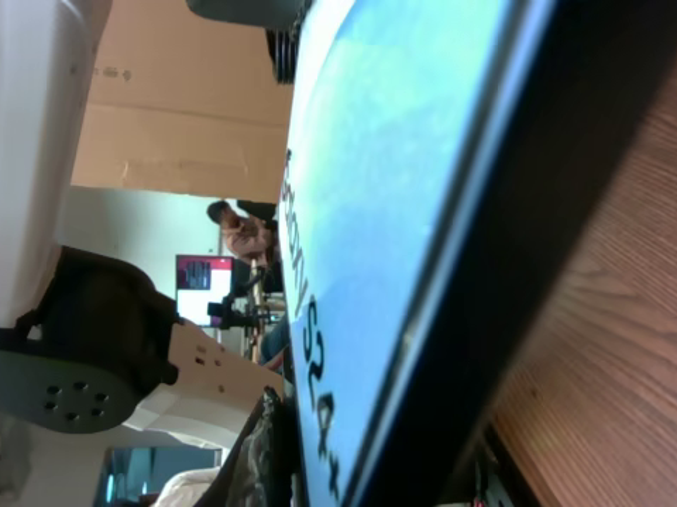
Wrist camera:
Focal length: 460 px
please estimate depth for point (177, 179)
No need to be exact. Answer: About 81 cm.
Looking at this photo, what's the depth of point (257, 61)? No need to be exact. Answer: About 75 cm.
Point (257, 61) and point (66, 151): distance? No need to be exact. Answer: About 62 cm.
